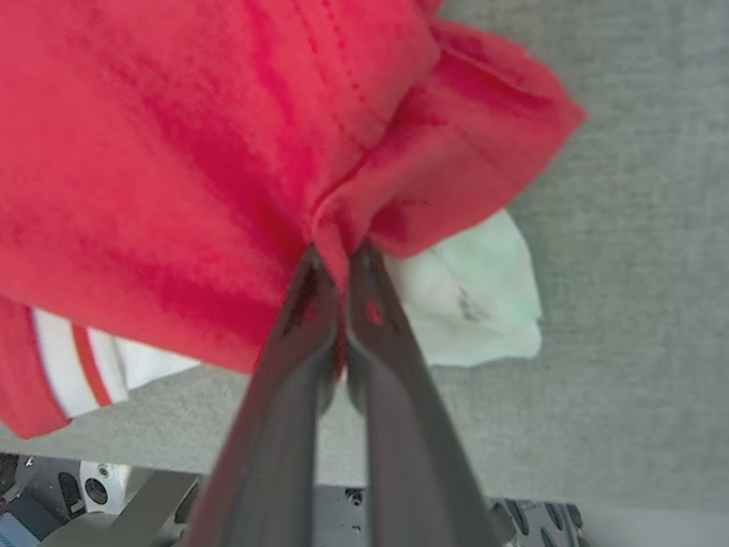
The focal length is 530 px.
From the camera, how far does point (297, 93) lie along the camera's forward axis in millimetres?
88

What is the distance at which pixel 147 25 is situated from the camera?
0.305 ft

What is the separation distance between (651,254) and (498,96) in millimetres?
42

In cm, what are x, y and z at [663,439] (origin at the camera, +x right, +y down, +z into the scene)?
(6.4, 3.5, 11.6)

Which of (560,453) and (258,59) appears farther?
(560,453)

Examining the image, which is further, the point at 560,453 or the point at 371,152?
the point at 560,453

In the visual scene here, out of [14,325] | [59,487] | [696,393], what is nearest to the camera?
[696,393]

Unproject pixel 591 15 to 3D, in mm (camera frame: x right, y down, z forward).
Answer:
(39, -44, 87)

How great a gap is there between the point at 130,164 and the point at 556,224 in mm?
87

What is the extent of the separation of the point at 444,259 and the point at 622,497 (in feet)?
0.241

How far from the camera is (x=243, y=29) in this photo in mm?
88

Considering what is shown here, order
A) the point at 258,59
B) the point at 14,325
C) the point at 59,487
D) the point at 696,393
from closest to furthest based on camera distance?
1. the point at 258,59
2. the point at 696,393
3. the point at 14,325
4. the point at 59,487

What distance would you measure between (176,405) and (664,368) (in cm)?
12.8

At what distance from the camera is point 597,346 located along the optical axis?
111 millimetres

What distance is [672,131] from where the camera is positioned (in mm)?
91

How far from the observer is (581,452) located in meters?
0.124

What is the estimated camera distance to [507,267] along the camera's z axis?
103mm

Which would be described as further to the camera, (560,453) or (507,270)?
(560,453)

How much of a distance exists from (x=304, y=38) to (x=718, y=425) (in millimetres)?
114

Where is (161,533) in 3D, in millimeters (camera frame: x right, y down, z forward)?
(-147, 188, 380)

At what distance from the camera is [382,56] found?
8.3cm

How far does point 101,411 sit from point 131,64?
122mm

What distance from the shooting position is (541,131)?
0.091m
